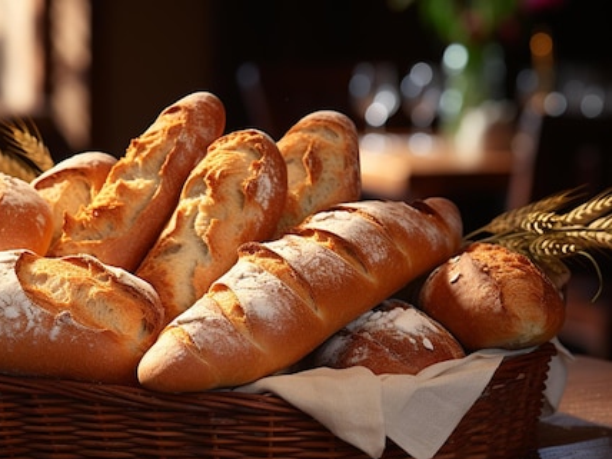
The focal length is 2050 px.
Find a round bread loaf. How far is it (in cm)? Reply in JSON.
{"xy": [29, 316], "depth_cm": 146.6}
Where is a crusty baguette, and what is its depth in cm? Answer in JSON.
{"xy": [299, 292], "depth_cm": 148.6}
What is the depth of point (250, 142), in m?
1.617
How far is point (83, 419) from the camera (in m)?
1.473
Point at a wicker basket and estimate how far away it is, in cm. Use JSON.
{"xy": [152, 425], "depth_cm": 145.5}
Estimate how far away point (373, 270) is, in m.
1.530
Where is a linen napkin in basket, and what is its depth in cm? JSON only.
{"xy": [399, 399], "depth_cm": 145.8}
